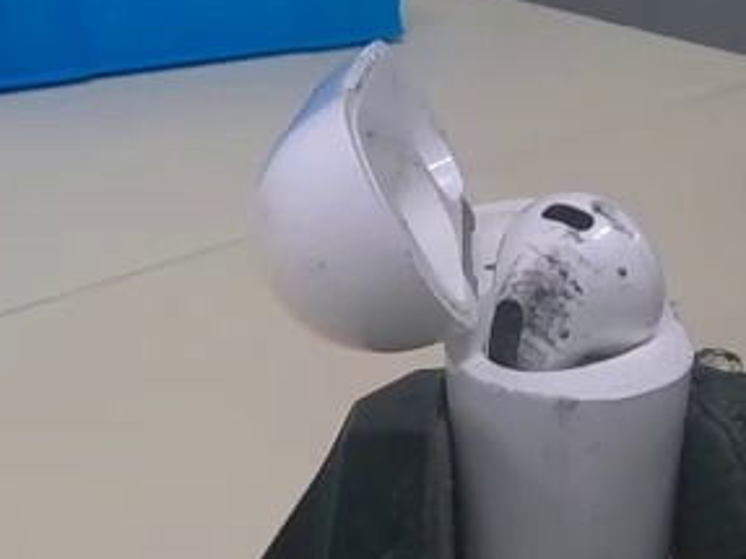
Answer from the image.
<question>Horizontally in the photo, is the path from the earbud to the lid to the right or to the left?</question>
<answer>Left</answer>
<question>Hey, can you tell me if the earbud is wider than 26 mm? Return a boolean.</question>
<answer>False</answer>
